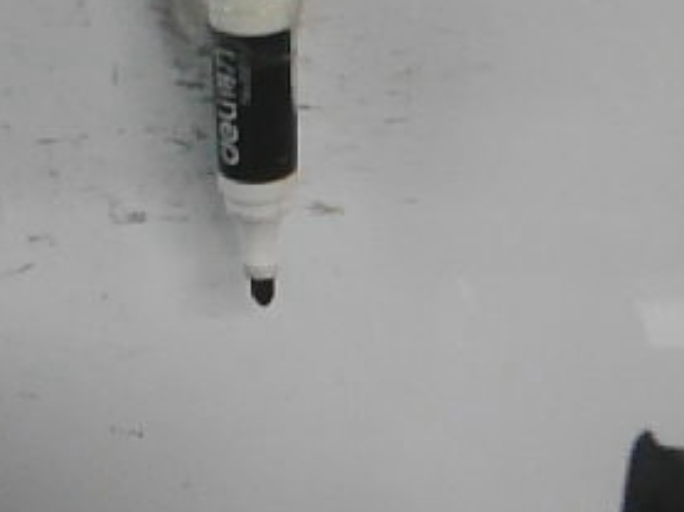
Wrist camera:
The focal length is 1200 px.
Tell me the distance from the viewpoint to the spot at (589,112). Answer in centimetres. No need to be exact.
About 24 centimeters.
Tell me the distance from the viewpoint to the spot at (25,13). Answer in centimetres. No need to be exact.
About 22 centimeters.
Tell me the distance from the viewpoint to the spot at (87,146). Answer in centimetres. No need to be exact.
About 24 centimeters.
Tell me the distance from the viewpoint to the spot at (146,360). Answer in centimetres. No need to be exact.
About 27 centimeters.
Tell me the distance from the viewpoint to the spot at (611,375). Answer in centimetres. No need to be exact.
About 28 centimeters.
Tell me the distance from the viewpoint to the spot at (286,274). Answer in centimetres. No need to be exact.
About 26 centimeters.
